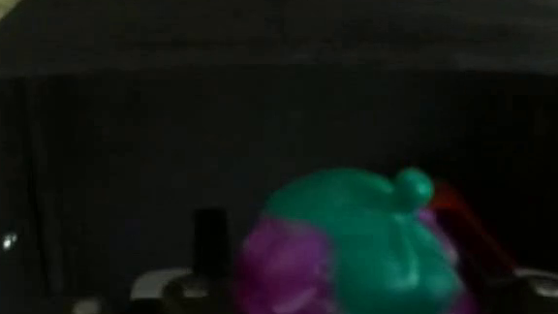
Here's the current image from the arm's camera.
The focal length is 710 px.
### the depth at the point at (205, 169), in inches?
9.5

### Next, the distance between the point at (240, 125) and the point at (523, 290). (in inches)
4.8

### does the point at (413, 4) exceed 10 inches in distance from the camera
No.

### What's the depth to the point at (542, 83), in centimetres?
22.4

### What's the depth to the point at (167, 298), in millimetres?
120

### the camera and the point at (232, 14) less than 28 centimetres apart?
Yes.

